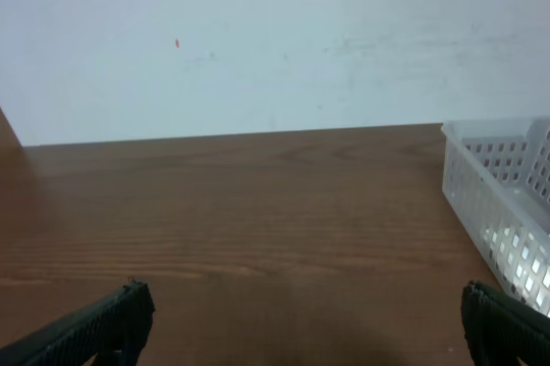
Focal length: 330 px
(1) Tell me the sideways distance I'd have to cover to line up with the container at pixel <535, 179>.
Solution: Right 279 mm
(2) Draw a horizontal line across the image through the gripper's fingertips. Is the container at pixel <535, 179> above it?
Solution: Yes
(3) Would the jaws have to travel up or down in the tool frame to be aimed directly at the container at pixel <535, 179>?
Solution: Down
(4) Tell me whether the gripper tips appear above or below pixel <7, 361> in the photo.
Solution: Above
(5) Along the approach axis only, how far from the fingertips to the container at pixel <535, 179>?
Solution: 286 mm
